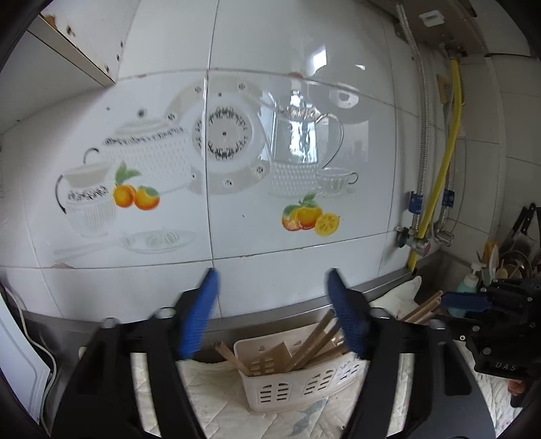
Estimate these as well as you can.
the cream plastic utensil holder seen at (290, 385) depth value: 19.6 cm
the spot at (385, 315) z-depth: 8.1 cm
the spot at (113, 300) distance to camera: 23.5 cm
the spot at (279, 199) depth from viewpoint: 28.2 cm
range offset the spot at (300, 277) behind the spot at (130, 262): 9.9 cm
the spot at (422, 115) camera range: 28.0 cm
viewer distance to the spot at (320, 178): 29.4 cm
